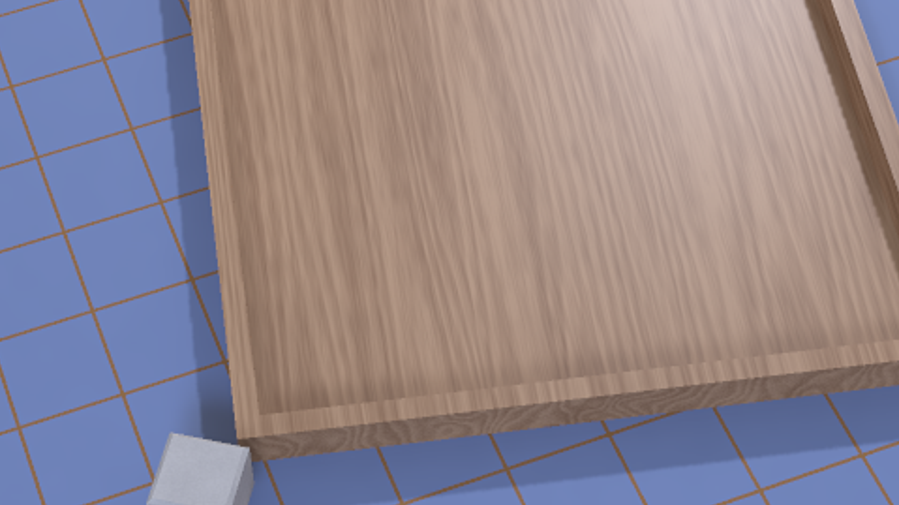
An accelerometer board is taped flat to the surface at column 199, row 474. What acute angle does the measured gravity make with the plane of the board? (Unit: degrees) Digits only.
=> 90
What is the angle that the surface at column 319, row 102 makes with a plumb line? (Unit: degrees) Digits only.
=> 90
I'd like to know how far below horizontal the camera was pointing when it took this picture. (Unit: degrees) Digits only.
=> 54
